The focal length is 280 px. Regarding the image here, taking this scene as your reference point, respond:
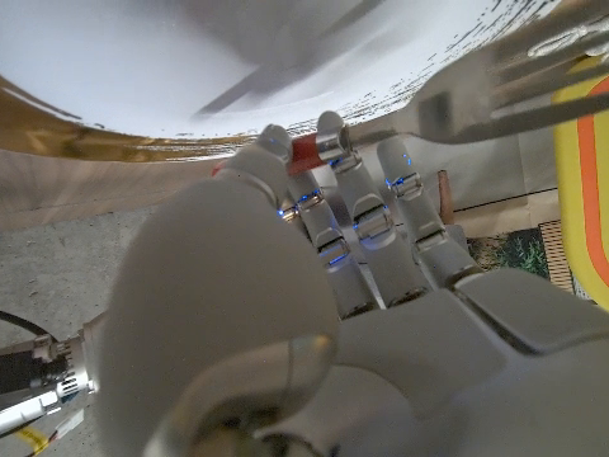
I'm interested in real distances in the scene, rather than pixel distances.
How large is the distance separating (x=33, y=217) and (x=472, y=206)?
0.775m

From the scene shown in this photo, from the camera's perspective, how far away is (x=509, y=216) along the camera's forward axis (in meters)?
0.476

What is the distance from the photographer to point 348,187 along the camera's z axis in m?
0.127

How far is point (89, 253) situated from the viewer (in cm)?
65.8

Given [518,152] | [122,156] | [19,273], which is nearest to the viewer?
[122,156]

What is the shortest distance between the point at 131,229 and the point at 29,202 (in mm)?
341

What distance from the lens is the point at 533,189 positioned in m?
0.447

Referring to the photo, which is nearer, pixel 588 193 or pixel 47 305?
pixel 588 193

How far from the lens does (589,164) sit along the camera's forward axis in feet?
0.917

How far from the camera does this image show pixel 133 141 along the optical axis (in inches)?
8.12

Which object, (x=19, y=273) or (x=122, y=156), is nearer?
(x=122, y=156)

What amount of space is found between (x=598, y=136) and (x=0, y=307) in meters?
0.944

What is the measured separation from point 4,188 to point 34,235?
0.385 meters

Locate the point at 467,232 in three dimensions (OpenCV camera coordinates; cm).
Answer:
(32.3, 0.9, 53.5)

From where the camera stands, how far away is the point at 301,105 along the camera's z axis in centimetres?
21.2

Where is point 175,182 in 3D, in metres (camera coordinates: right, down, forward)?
(-0.205, -0.068, 0.473)

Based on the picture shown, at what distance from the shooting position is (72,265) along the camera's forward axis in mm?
638
